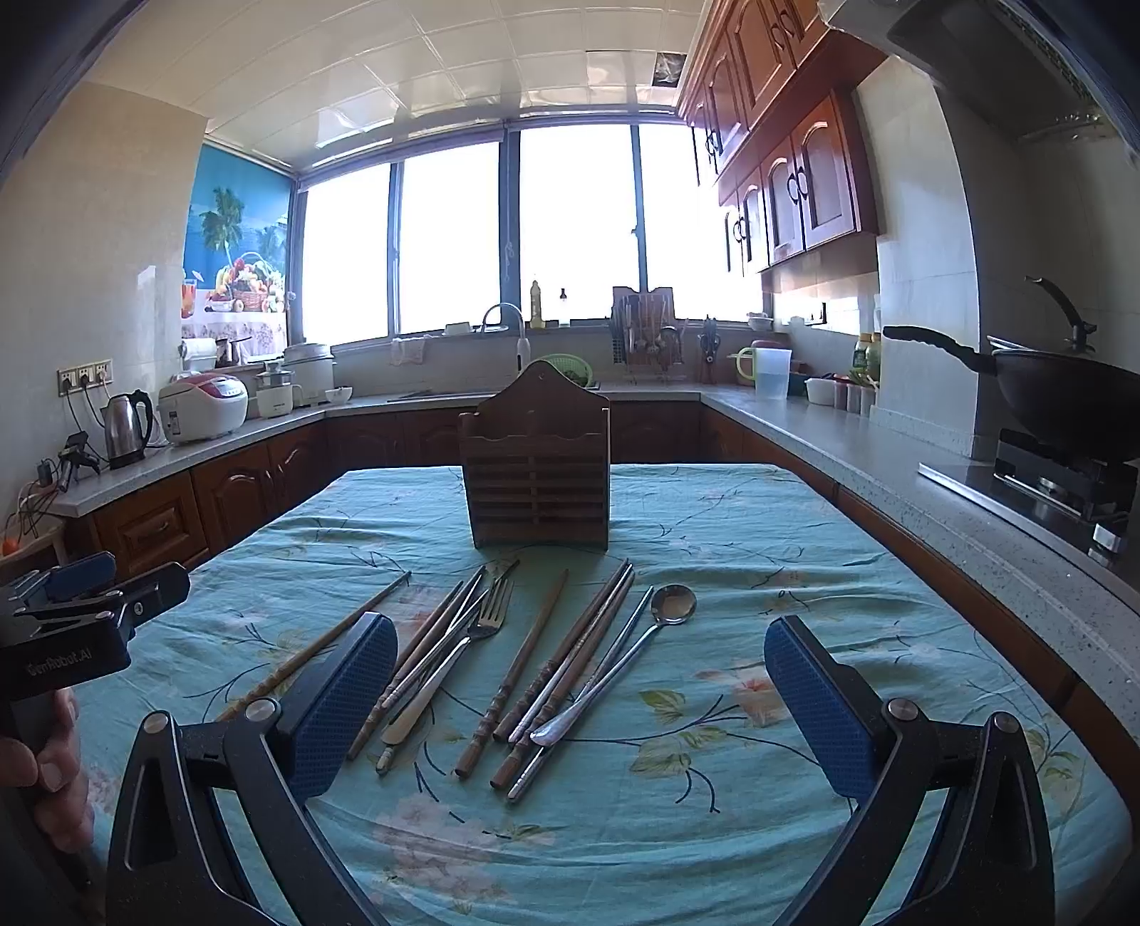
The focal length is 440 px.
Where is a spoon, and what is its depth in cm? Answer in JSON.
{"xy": [637, 644], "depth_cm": 26.4}
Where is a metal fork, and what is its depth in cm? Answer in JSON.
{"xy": [479, 624], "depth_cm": 29.2}
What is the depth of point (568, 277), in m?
1.828
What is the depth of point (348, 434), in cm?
147.8
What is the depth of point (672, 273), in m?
1.806
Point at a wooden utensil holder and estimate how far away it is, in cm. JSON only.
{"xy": [535, 469], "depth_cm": 39.2}
